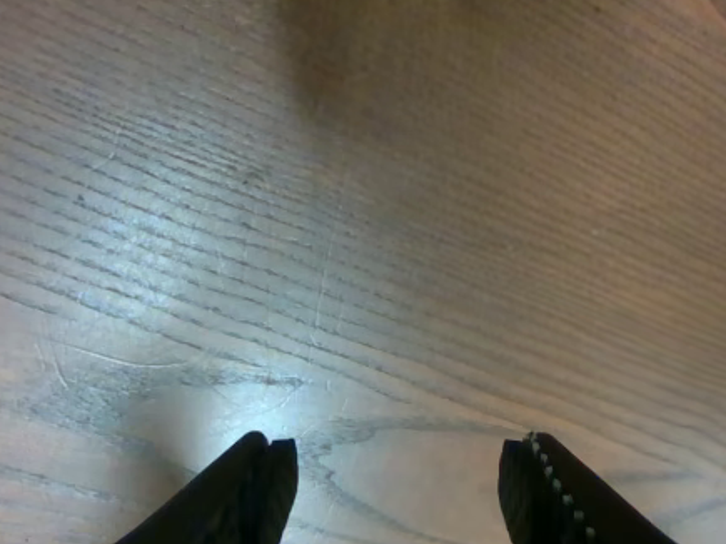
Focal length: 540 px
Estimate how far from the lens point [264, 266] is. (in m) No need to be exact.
0.20 m
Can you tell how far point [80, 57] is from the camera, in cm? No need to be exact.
17 cm
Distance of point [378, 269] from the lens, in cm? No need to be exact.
21 cm
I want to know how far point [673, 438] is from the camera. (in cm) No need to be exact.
27 cm
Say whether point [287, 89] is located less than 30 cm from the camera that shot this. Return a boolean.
true
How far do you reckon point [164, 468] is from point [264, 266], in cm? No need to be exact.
10 cm
